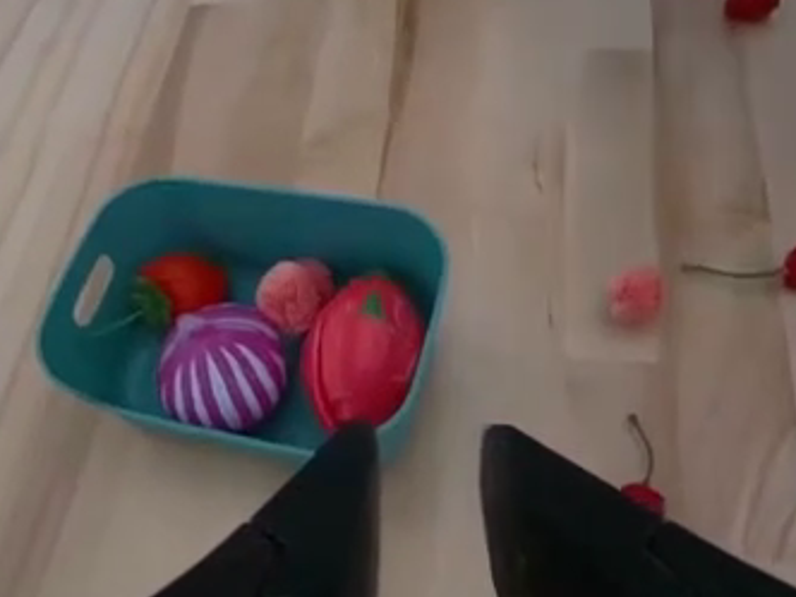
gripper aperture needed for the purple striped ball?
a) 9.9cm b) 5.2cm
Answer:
b
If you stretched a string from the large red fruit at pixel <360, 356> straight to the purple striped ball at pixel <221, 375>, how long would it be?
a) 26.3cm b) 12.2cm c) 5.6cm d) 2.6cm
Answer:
c
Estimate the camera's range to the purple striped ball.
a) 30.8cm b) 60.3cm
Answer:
a
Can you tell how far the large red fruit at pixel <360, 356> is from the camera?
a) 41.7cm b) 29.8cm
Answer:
b
